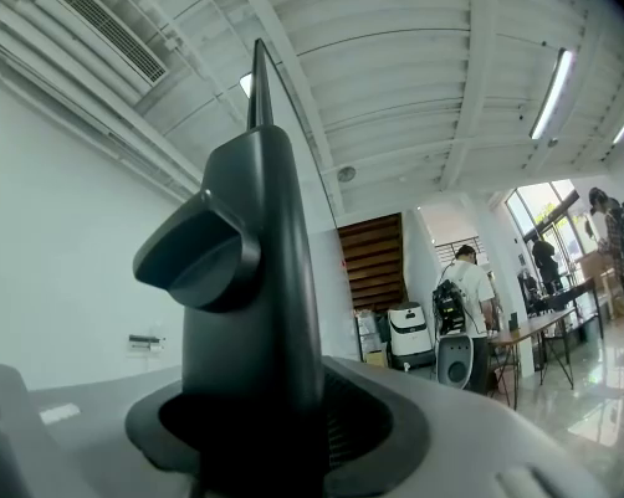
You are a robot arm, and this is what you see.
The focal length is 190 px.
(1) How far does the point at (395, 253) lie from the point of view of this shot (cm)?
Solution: approx. 339.3cm
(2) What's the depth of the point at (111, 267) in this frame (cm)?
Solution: approx. 86.6cm
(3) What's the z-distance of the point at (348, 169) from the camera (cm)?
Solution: approx. 177.1cm
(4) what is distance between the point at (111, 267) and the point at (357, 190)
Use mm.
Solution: approx. 2777mm
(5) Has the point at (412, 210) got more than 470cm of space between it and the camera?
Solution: no
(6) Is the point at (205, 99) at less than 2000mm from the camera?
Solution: yes
